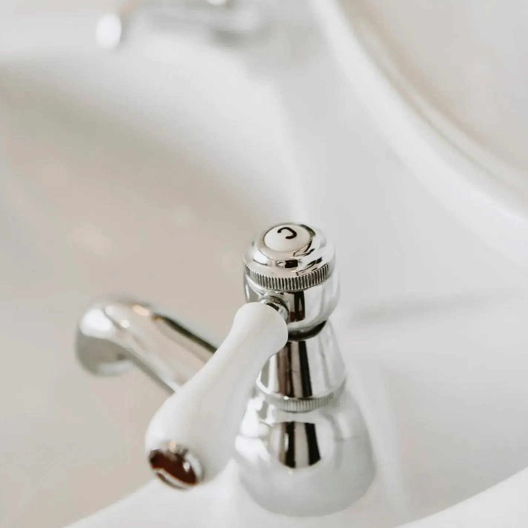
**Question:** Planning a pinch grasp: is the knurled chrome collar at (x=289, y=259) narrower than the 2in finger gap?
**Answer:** yes

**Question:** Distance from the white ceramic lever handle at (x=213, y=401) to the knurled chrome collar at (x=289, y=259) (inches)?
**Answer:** 2.8

